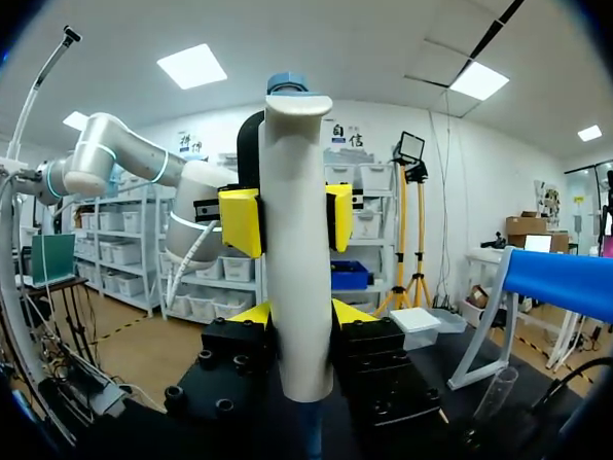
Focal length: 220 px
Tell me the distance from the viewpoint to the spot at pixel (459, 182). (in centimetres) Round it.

225 centimetres

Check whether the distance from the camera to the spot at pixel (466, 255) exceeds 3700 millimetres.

no

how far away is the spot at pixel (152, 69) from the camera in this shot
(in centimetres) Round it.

133 centimetres

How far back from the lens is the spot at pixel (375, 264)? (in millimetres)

2296 millimetres

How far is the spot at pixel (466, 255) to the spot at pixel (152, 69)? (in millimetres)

3987 millimetres

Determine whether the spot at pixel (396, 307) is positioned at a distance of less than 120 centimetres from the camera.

no

